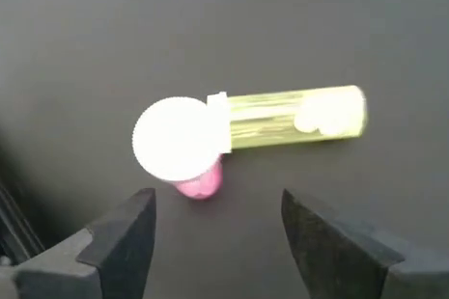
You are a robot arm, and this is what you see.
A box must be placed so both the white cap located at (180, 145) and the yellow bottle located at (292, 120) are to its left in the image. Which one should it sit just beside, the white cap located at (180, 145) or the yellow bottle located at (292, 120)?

the yellow bottle

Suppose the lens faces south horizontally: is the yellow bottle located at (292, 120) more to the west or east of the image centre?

west

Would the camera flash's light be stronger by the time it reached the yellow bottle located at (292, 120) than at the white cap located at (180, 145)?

no

